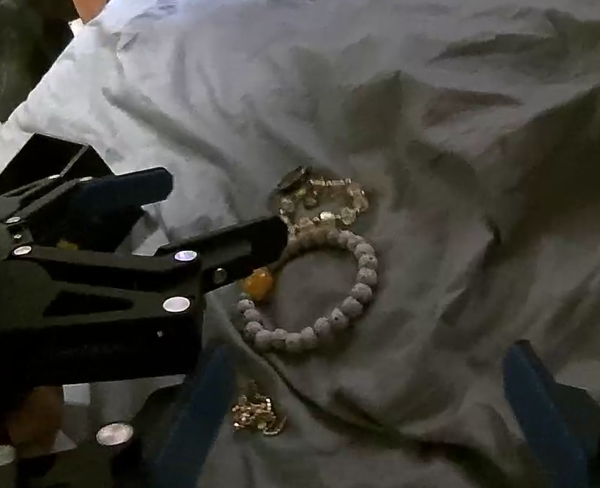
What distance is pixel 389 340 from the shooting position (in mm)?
163

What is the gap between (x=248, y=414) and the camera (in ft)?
0.560

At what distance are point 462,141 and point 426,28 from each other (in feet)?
0.397

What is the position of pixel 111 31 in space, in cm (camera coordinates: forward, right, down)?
(40.1, -21.3, -22.3)

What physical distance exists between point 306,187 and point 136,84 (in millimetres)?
212

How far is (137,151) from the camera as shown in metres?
0.324

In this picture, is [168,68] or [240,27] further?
[240,27]

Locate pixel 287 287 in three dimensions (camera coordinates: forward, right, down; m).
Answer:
(0.203, -0.006, 0.020)

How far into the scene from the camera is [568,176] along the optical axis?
0.516 ft

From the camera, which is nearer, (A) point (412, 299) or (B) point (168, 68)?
(A) point (412, 299)

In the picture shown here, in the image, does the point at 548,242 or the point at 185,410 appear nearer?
the point at 185,410

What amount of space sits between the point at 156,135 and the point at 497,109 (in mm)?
247

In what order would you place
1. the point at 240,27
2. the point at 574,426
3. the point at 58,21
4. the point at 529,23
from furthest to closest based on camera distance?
the point at 58,21
the point at 240,27
the point at 529,23
the point at 574,426

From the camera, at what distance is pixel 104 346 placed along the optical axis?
104 millimetres

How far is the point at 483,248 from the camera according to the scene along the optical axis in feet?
0.536

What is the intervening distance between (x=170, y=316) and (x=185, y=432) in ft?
0.101

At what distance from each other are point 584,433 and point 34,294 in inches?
5.51

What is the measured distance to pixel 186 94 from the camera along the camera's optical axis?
0.323 metres

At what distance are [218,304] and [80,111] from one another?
0.295 m

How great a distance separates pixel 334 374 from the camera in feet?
0.541

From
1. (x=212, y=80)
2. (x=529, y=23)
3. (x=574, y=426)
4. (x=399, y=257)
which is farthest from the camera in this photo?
(x=212, y=80)

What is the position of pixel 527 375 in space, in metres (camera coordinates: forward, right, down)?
(0.090, 0.053, 0.032)

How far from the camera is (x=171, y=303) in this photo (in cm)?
11.2
